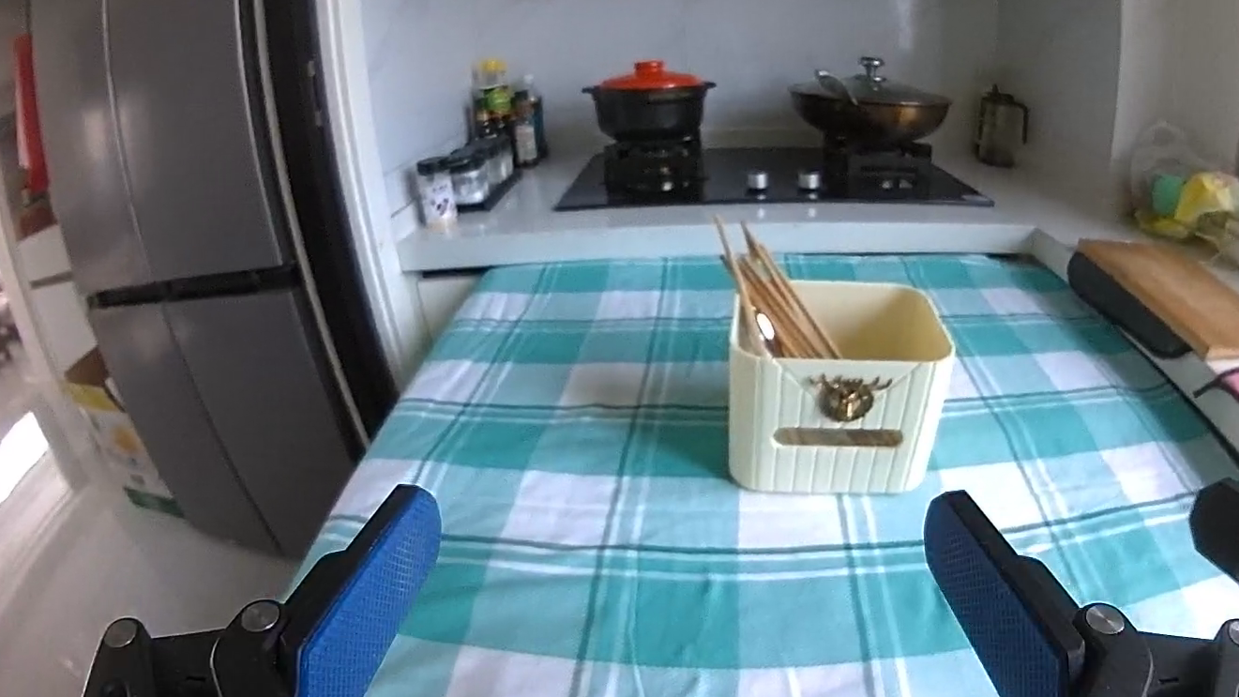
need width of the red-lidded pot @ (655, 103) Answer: Around 200 millimetres
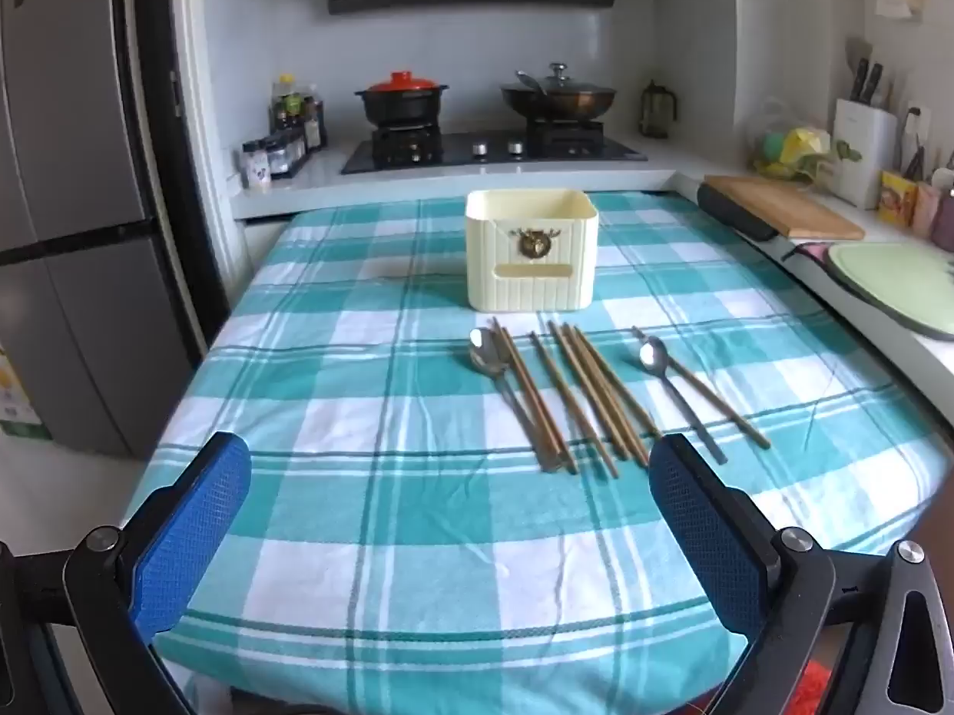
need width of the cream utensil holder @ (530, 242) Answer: Around 158 millimetres
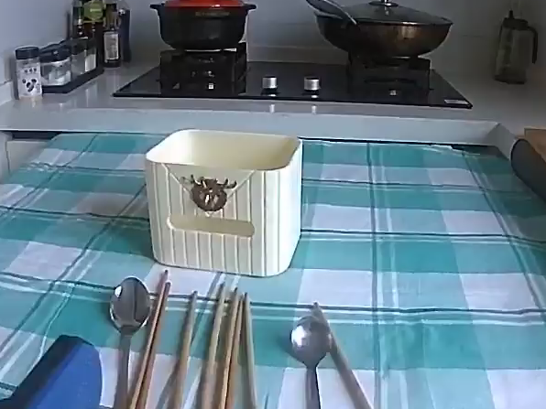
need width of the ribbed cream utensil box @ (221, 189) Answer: Around 165 millimetres
